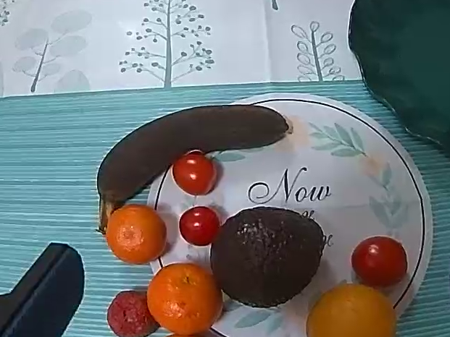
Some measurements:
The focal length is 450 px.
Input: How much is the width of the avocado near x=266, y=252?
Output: Around 60 millimetres across.
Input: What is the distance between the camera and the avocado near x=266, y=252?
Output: Roughly 236 millimetres from the viewpoint.
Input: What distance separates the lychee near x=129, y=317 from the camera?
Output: Roughly 242 millimetres.
